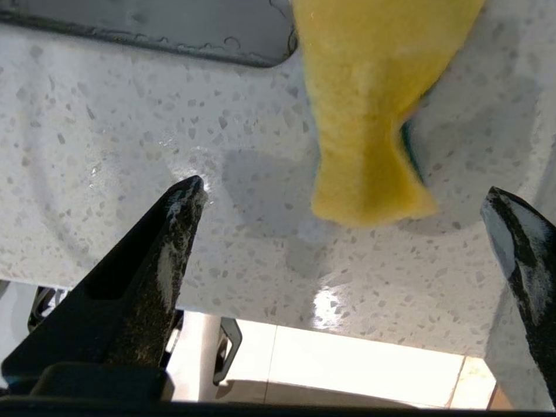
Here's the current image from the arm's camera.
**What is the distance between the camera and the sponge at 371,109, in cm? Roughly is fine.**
12 cm

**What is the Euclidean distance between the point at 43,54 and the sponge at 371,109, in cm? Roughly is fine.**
12 cm

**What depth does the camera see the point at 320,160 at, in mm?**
134 mm

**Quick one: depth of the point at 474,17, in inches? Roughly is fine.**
5 in

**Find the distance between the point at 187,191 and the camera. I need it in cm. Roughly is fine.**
12 cm

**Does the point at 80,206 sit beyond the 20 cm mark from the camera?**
no

